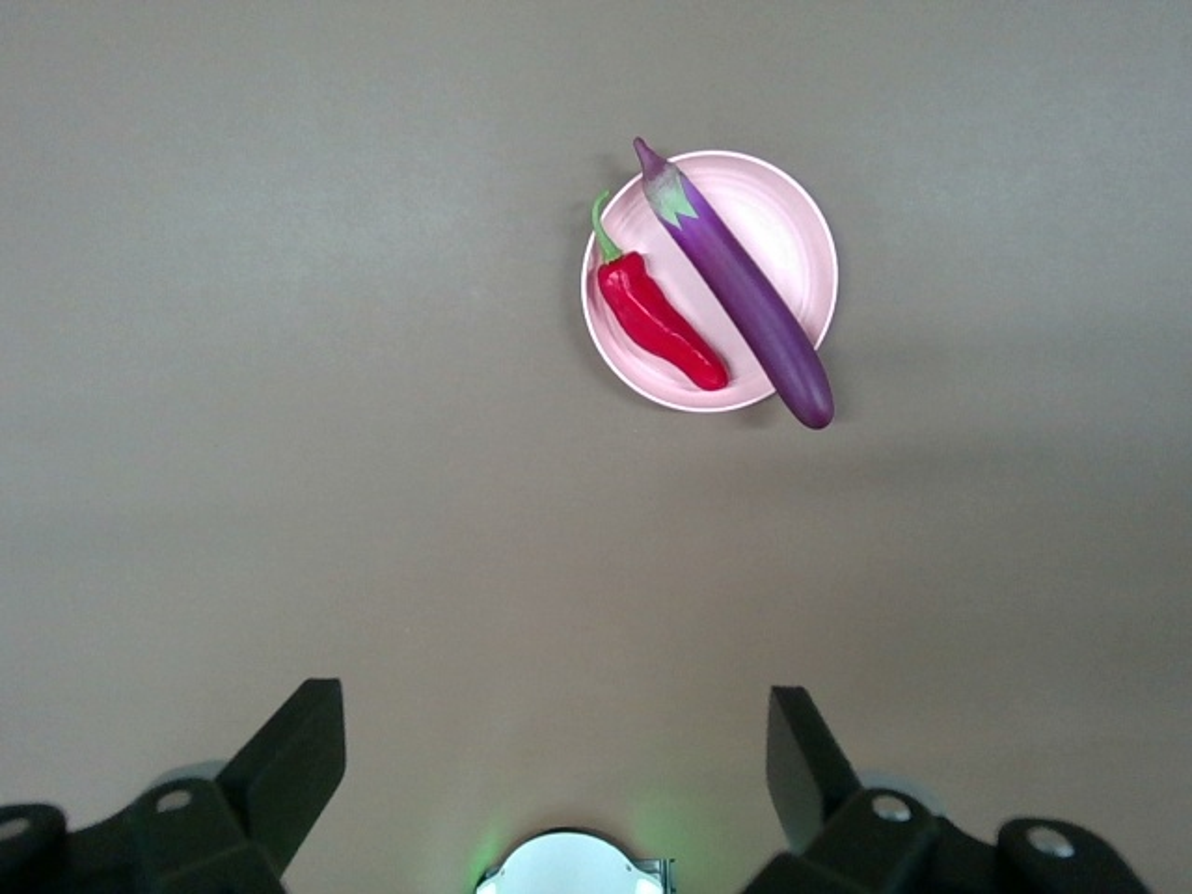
the long glossy purple eggplant length	25.0 cm
width of the long glossy purple eggplant in scene	3.7 cm
the red chili pepper at (643, 311) to the round pale pink matte plate at (758, 200) dist	12.7 cm
